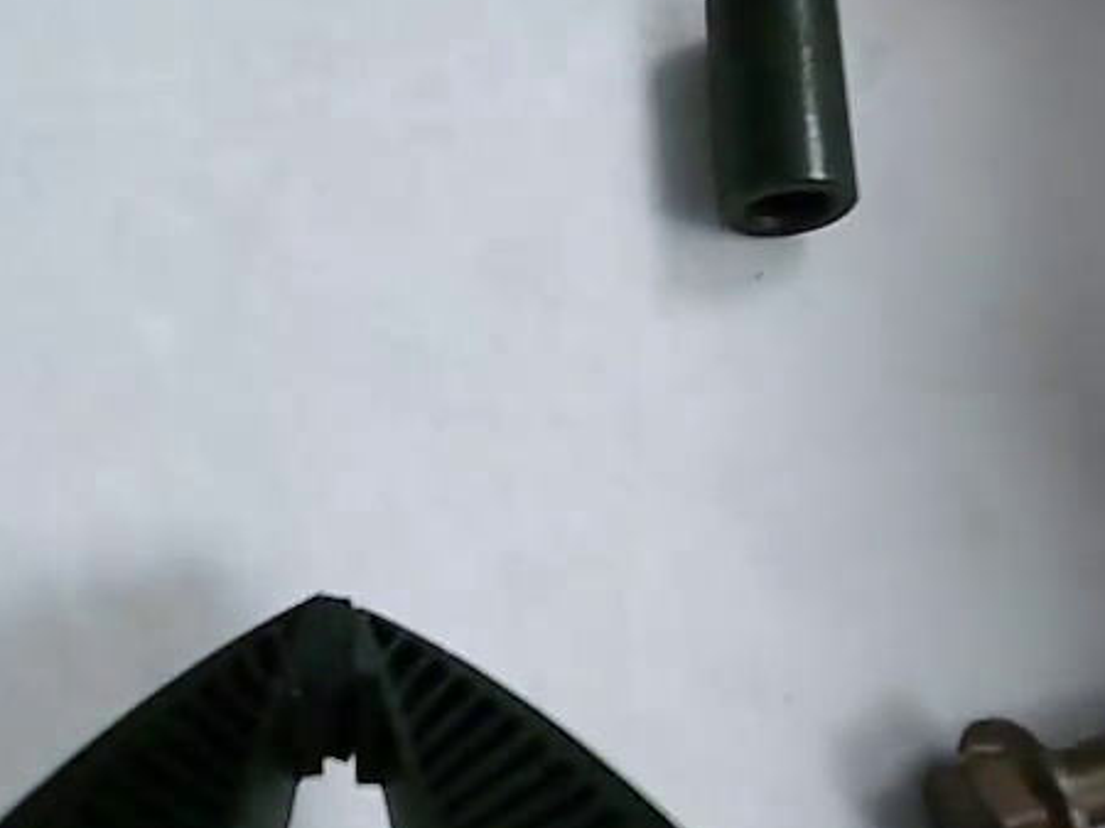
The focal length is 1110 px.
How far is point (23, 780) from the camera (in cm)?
14.4
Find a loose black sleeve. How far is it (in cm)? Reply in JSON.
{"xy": [777, 92], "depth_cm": 15.3}
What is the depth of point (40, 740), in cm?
14.5
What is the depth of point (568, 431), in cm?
15.6
